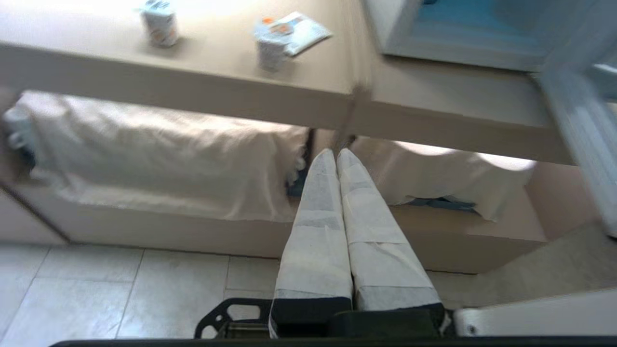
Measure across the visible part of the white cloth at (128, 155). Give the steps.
Real span ≈ 66.9 cm
Endpoints: (31, 143), (287, 177)
Span in pixels = √((287 - 31)² + (177 - 143)²) = 258 px
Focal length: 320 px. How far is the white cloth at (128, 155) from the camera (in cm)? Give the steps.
Depth = focal length · real span / span in pixels = 320 · 66.9 / 258 = 83.0 cm
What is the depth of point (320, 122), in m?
0.601
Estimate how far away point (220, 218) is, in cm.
92.6
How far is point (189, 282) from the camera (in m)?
1.162
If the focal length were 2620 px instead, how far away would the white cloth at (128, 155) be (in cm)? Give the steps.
Depth = focal length · real span / span in pixels = 2620 · 66.9 / 258 = 679.4 cm
